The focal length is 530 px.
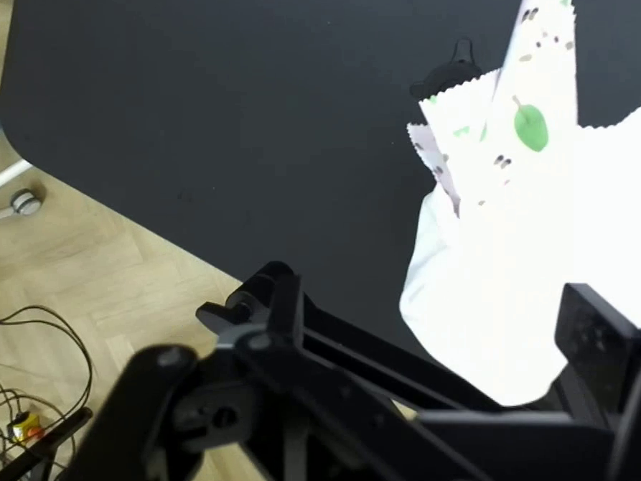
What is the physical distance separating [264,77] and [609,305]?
0.388m

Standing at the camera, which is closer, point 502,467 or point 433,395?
point 502,467

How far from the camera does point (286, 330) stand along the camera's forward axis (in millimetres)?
125

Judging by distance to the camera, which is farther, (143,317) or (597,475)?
(143,317)

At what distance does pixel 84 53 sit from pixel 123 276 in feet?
3.670

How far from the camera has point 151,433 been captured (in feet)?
0.291

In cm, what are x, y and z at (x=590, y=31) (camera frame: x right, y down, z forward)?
(19.8, -15.3, 38.2)

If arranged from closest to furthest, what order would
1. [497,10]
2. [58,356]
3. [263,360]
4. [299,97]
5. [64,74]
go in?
[263,360] < [497,10] < [299,97] < [64,74] < [58,356]

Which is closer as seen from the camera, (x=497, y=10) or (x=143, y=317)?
(x=497, y=10)

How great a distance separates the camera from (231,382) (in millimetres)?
113

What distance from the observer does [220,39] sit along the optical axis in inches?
18.51

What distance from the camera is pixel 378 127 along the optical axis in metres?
0.450

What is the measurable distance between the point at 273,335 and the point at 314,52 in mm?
374

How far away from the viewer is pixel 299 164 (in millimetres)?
482

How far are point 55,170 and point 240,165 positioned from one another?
0.215 m

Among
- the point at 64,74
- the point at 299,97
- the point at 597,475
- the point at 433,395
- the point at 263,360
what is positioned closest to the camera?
the point at 597,475

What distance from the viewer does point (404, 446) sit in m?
0.078

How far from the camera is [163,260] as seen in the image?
1.487 m

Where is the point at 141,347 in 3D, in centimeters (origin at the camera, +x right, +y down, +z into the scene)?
(-53.8, 32.1, 159.7)

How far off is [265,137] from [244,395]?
393 millimetres

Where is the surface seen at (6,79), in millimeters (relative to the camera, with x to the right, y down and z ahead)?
(-323, -166, 551)

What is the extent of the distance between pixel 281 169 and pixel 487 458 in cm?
42.1

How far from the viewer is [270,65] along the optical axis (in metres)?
0.463
